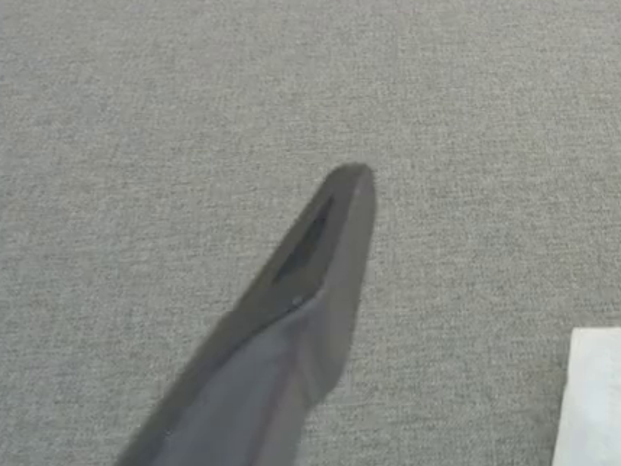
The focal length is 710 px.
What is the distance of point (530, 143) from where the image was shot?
25.6 centimetres

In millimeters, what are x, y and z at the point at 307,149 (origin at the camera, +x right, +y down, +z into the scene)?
(-1, -32, 273)

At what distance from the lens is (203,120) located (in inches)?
11.51

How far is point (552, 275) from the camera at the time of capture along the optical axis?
219 mm

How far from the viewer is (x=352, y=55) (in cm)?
30.8

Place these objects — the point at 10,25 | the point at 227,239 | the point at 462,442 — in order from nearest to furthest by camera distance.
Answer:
1. the point at 462,442
2. the point at 227,239
3. the point at 10,25

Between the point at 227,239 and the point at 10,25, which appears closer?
the point at 227,239

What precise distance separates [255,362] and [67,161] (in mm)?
232

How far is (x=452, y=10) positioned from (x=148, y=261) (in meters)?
0.178

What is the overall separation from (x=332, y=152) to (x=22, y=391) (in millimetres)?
121

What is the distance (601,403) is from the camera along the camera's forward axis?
0.584 ft

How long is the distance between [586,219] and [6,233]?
199 mm

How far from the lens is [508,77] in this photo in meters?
0.283

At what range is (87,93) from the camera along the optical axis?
0.316m

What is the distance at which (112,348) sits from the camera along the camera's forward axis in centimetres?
23.5

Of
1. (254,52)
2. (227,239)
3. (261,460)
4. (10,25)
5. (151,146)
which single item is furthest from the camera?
(10,25)

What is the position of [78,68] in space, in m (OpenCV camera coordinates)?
(-0.099, -0.073, 0.331)

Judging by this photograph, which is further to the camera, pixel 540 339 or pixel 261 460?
pixel 540 339

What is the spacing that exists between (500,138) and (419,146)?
0.031m

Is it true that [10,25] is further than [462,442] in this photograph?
Yes

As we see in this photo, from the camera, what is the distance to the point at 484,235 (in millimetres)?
233

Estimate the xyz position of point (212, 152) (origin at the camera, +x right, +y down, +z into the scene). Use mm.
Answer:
(-36, -31, 280)

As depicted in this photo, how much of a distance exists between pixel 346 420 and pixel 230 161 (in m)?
0.112
